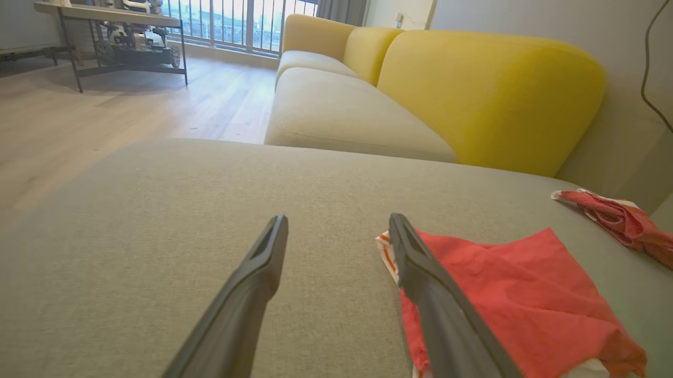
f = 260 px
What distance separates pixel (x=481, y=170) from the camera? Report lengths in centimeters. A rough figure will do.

53 cm.

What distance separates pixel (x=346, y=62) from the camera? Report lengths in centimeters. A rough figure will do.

230 cm.

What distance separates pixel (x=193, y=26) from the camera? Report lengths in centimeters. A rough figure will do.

326 cm.

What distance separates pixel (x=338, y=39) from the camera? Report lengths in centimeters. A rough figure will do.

236 cm.

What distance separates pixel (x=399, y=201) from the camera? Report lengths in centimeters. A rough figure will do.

35 cm.

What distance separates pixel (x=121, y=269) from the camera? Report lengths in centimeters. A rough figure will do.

21 cm.

